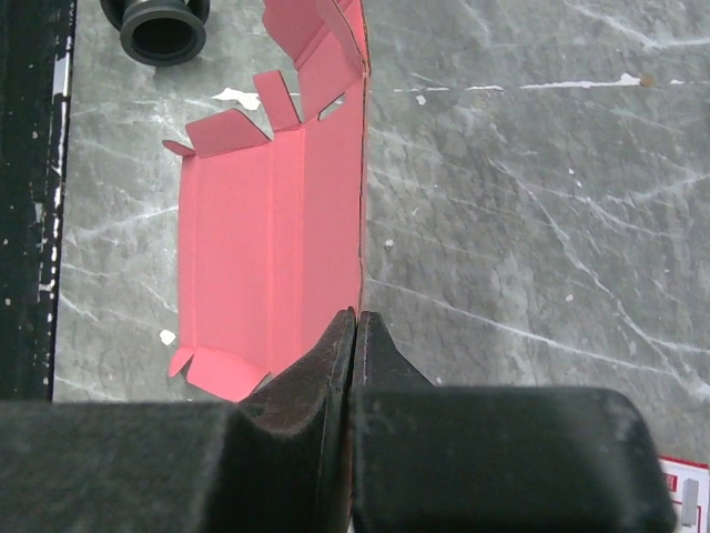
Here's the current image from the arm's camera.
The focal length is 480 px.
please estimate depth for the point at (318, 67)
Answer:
19 cm
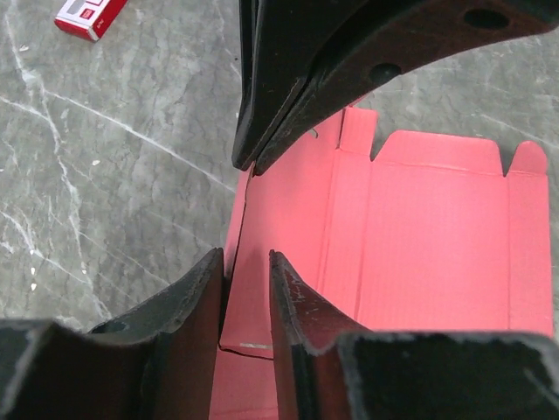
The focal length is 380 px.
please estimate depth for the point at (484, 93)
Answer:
26 cm
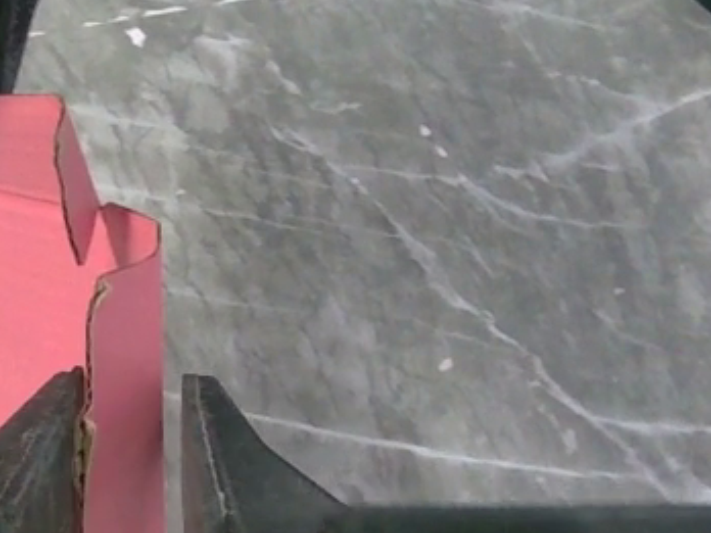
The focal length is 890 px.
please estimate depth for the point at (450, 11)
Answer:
38 cm
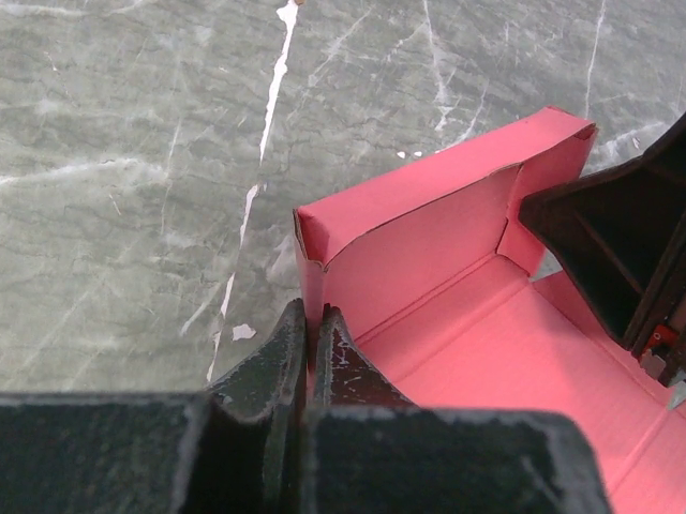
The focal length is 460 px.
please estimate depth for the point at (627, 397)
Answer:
19 cm
